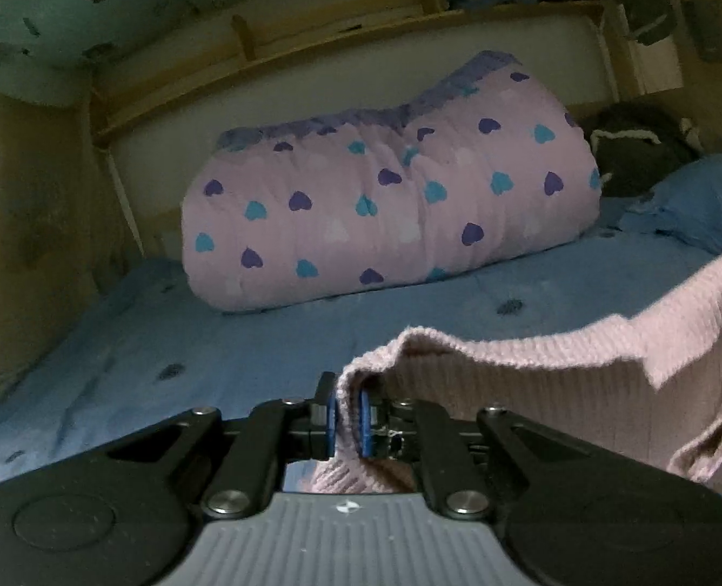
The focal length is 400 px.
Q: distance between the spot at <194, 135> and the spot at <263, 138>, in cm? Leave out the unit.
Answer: 54.7
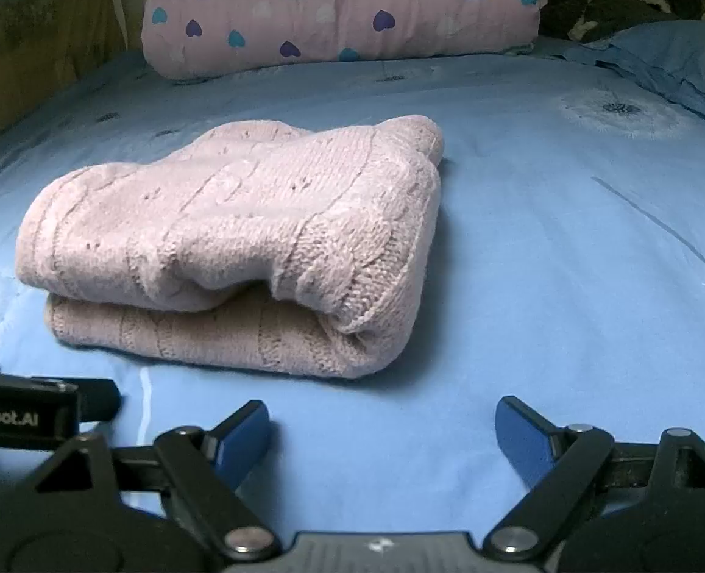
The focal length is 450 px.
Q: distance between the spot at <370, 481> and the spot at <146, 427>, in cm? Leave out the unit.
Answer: 9.4
